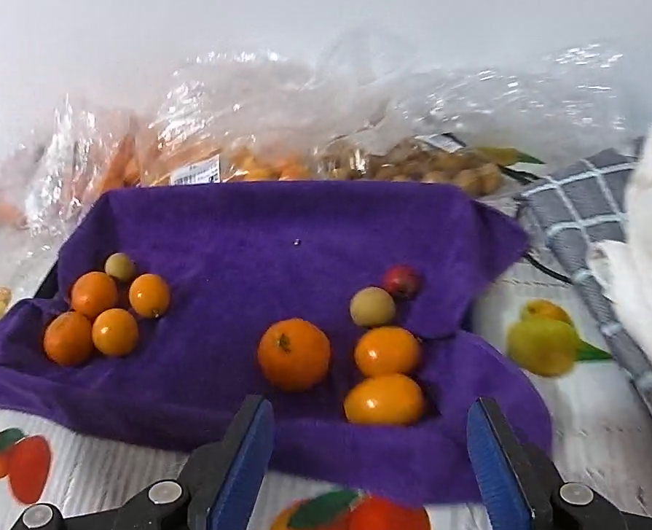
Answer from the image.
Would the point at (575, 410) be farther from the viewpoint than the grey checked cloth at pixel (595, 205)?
nope
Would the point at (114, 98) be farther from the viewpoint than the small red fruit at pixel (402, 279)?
yep
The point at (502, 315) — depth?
28.5cm
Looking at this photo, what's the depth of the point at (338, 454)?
20.8cm
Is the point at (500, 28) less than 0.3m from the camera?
nope
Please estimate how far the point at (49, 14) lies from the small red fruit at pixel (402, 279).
50.5cm
